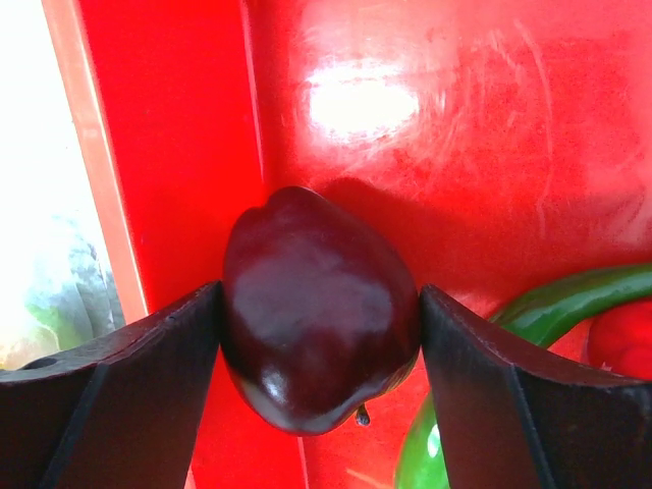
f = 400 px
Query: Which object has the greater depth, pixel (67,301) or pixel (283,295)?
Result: Pixel (67,301).
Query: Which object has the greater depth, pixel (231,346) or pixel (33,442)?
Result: Pixel (231,346).
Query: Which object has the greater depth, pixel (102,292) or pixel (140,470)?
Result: Pixel (102,292).
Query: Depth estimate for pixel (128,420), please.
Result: Approx. 78 mm.
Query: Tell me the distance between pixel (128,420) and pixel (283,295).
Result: Approx. 53 mm.
